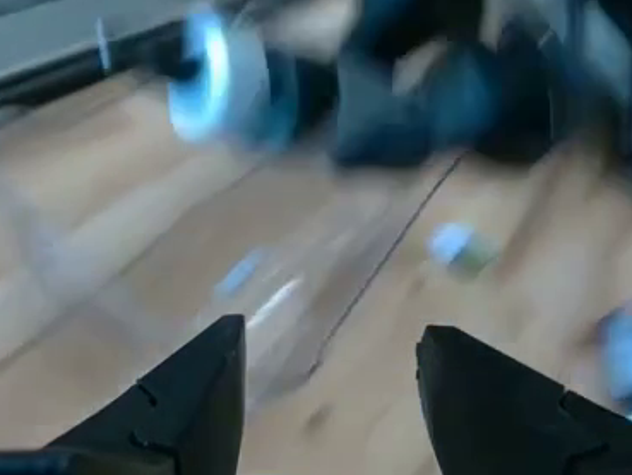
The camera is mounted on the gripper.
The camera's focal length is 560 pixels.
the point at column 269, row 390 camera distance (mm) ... 316
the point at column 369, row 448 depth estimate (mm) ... 319
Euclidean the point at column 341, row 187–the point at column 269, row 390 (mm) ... 189
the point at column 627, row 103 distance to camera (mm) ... 146
